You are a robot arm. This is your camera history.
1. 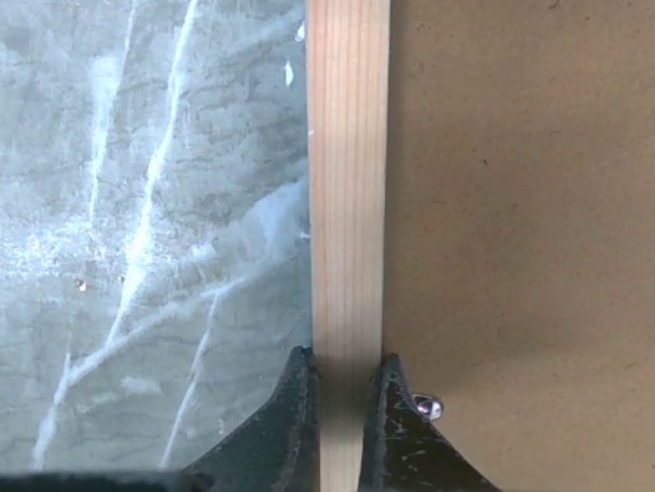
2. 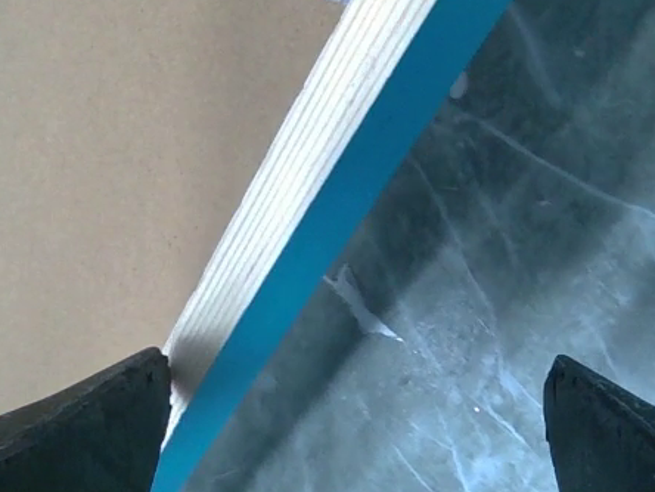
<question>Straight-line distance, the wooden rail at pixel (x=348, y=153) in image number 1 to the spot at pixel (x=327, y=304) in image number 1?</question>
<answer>approx 3.4cm</answer>
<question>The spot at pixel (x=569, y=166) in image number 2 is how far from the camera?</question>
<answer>Its depth is about 19.2cm.</answer>
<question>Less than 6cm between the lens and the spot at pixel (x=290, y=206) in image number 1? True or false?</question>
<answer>False</answer>
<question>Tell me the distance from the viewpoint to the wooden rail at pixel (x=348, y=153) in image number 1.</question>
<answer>The camera is 13.0cm from the wooden rail at pixel (x=348, y=153) in image number 1.</answer>
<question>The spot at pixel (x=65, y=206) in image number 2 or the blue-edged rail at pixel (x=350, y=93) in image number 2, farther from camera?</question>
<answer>My answer is the spot at pixel (x=65, y=206) in image number 2.</answer>
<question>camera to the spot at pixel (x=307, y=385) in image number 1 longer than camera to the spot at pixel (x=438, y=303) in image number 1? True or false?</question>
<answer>False</answer>
